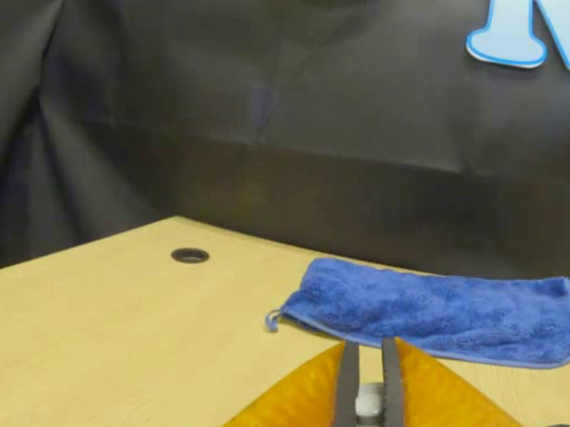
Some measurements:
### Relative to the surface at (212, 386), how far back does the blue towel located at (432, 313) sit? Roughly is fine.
0.10 m

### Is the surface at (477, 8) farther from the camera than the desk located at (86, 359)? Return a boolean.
true

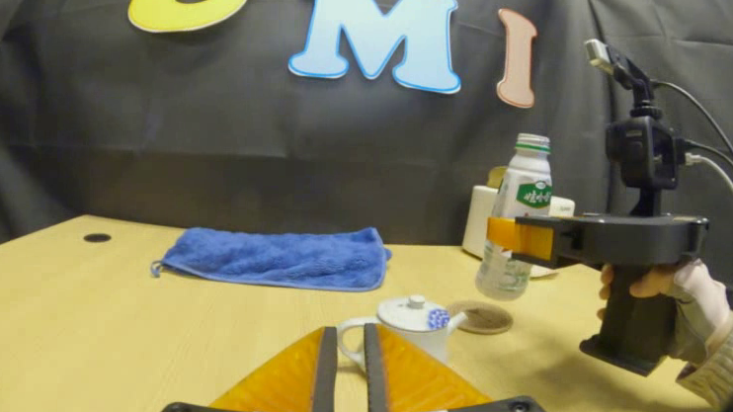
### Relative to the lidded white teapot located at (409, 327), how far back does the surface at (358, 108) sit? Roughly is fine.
0.41 m

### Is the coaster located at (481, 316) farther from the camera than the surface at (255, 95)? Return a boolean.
false

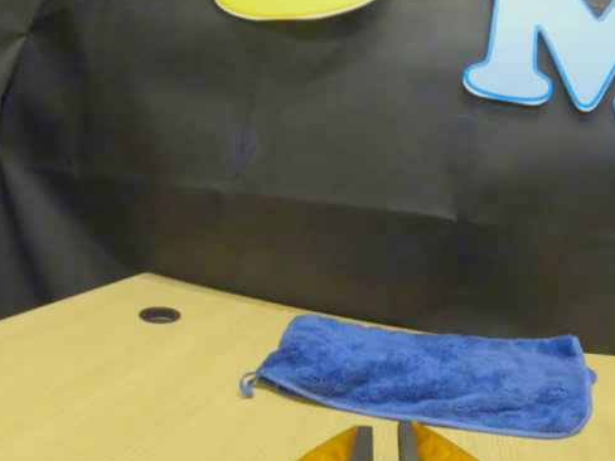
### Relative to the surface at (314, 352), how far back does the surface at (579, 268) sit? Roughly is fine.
0.09 m

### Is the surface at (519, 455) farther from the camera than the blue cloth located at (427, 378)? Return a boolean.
false

